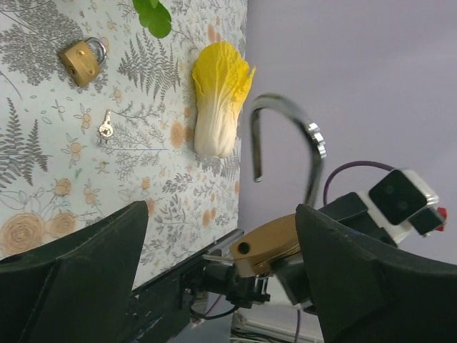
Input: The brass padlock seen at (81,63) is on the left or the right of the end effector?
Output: Left, no doubt.
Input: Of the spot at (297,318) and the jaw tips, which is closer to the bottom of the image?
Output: The spot at (297,318) is closer to the bottom edge than the jaw tips.
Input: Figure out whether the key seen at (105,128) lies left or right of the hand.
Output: The answer is left.
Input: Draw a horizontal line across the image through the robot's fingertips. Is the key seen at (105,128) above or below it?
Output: The key seen at (105,128) appears above the robot's fingertips in the image.
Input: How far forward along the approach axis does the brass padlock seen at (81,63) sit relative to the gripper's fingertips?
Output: 187 millimeters.
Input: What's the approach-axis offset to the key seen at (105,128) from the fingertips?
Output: Around 173 millimeters to go.
